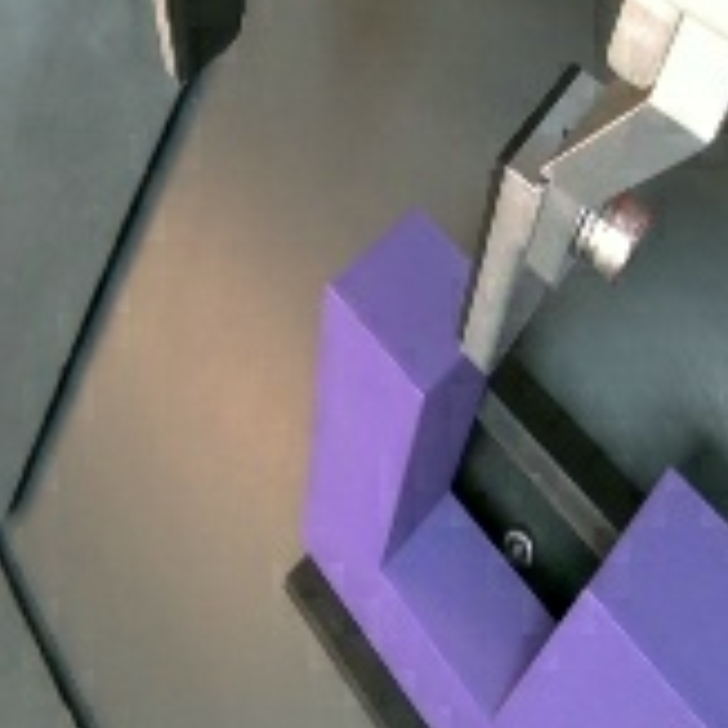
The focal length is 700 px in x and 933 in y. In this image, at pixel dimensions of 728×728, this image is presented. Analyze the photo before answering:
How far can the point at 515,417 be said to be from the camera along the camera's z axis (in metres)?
0.185

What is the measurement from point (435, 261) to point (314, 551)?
9.7 centimetres

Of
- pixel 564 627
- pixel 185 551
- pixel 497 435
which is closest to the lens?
pixel 564 627

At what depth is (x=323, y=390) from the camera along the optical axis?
7.01 inches

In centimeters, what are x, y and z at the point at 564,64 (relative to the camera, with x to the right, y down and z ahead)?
(6.3, -7.1, 22.4)

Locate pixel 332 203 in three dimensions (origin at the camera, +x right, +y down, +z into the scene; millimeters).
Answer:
(-12, -46, 264)

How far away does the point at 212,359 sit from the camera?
0.292 metres

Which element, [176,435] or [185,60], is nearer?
[185,60]

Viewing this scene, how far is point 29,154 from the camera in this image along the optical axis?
289 mm

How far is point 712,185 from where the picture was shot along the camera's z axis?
206 millimetres

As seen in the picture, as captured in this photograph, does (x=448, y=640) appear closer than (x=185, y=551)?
Yes

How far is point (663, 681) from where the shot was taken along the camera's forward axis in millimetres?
126

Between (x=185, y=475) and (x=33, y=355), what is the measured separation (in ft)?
0.301

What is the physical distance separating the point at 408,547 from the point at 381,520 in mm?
22

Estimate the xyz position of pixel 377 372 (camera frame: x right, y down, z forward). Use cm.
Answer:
(0.3, 0.1, 15.5)

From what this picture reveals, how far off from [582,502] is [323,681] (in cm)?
13.2

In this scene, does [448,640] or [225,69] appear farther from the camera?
[225,69]

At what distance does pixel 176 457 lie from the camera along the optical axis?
11.87 inches

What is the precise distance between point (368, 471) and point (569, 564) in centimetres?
7.8

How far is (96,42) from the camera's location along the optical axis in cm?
27.7

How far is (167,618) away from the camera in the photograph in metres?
0.305

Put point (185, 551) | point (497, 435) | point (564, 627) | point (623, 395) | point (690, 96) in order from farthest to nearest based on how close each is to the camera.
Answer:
1. point (185, 551)
2. point (623, 395)
3. point (497, 435)
4. point (564, 627)
5. point (690, 96)

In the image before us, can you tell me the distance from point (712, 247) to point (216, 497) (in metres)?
0.194
